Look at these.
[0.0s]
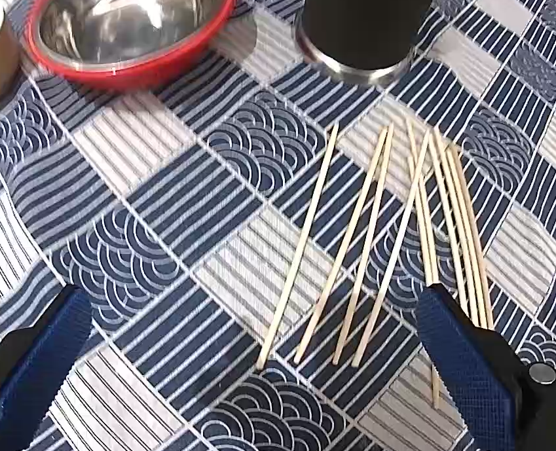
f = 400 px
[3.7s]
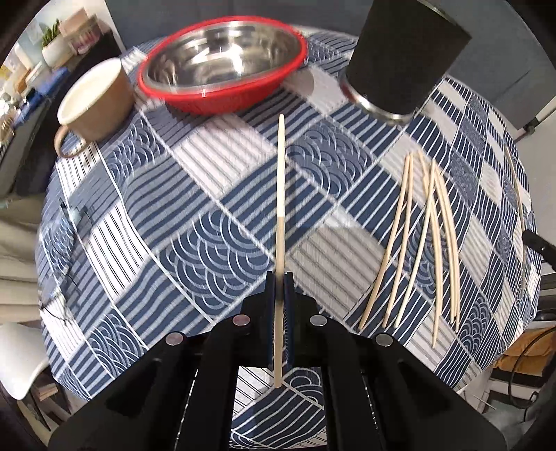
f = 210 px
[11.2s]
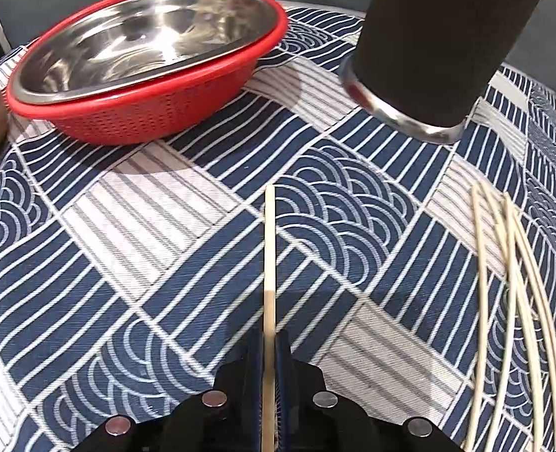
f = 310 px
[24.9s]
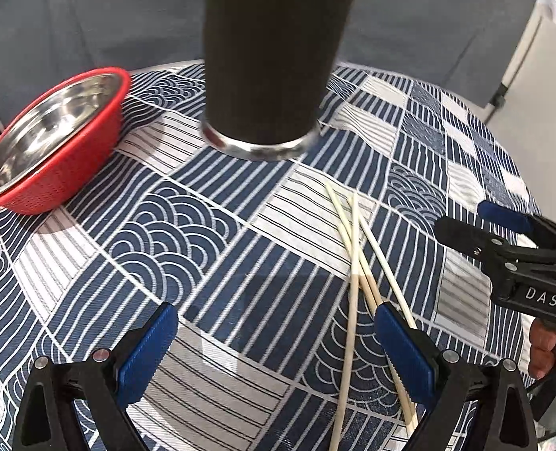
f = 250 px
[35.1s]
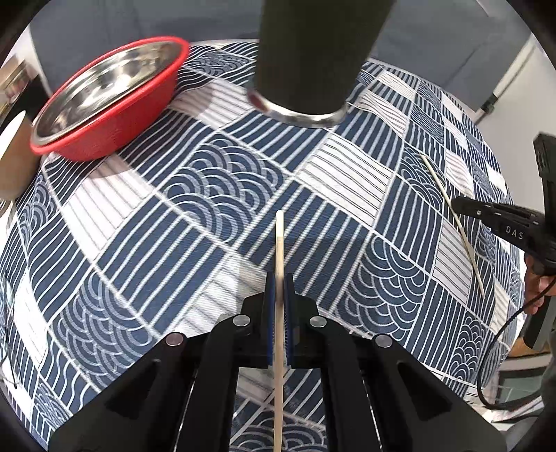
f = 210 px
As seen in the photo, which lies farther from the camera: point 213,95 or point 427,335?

point 213,95

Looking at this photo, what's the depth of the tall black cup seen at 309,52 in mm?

123

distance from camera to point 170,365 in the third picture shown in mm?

115

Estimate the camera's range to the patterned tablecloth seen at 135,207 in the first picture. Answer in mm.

278

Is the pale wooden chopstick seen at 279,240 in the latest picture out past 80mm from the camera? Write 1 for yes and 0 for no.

1

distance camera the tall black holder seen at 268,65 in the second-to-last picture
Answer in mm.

134

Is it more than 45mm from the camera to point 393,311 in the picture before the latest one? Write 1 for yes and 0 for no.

1

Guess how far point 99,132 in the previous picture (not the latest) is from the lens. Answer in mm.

129

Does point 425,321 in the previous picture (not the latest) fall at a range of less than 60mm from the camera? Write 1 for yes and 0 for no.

0

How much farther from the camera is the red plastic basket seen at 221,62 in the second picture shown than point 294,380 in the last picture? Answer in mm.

110

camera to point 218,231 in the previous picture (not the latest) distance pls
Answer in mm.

157

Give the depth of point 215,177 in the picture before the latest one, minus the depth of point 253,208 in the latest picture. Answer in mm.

31

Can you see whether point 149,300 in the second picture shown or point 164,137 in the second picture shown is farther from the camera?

point 164,137 in the second picture shown

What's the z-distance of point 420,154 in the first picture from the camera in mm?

307

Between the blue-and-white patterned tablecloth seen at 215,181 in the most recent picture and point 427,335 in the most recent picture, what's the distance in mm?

216

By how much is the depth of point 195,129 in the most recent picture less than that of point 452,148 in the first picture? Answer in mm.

154

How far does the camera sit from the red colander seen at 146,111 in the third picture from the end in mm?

129

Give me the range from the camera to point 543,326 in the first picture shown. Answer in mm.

274

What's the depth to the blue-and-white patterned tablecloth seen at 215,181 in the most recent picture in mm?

151

